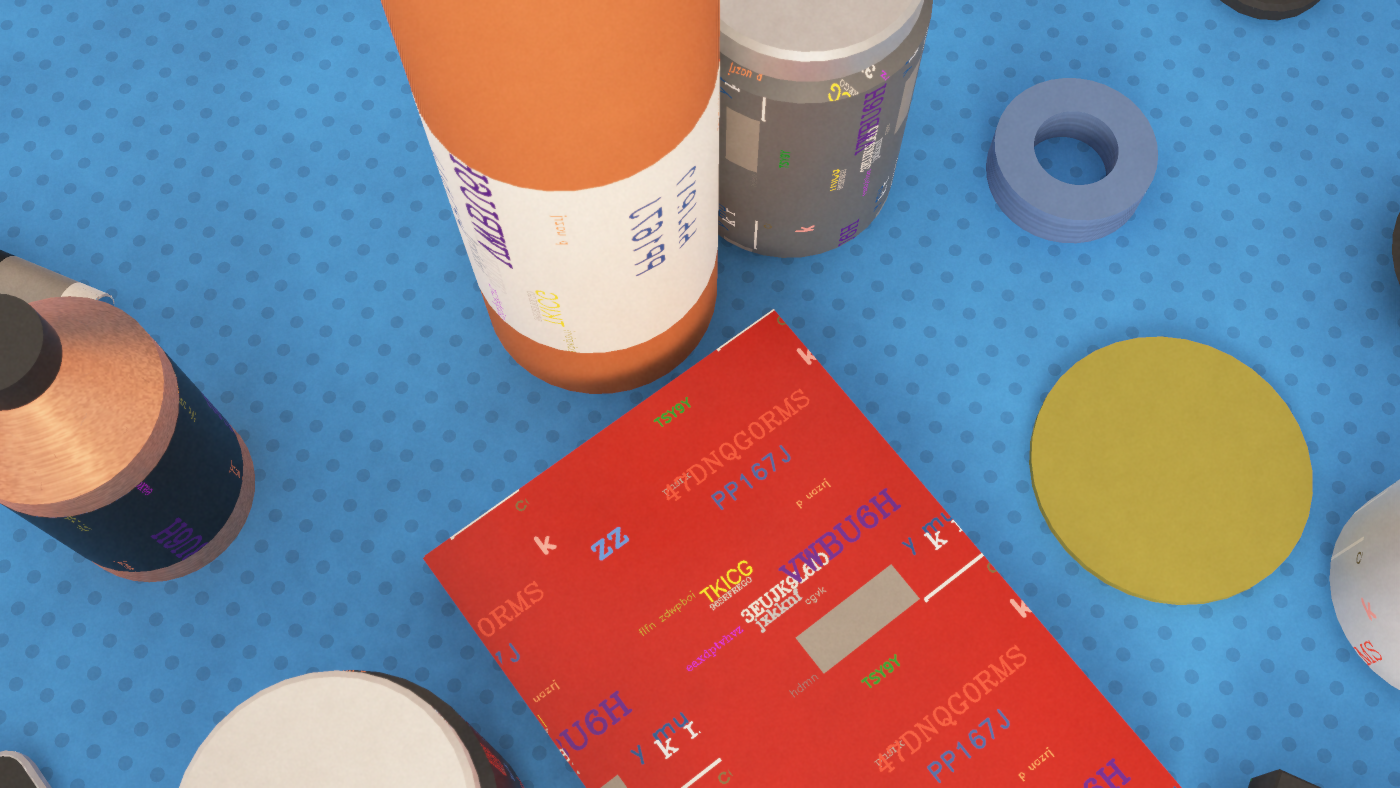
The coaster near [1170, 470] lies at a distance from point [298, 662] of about 31.5cm.
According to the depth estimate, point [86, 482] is 43.4cm from the camera.
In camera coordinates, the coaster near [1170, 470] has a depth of 53.2cm.
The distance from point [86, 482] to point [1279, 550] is 39.4cm.
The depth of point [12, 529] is 53.1cm.
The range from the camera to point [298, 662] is 51.3cm.
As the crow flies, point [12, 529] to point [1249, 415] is 44.8cm.
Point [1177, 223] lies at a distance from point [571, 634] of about 28.1cm.
